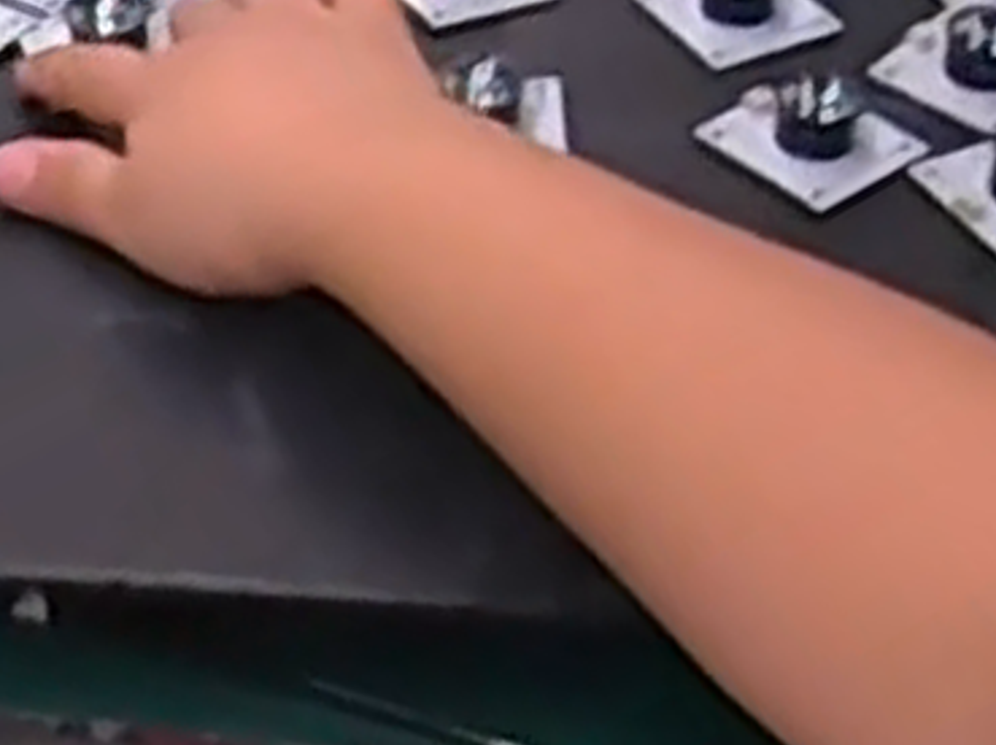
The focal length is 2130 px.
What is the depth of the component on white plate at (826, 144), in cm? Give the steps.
Edge pixels: (695, 132), (929, 148)
Physical size: about 6.1 cm
Apparent size = sqrt((929 - 695)^2 + (148 - 132)^2) = 235 px
Distance from the camera = focal length * physical size / apparent size = 2130 * 6.1 / 235 = 55.3 cm
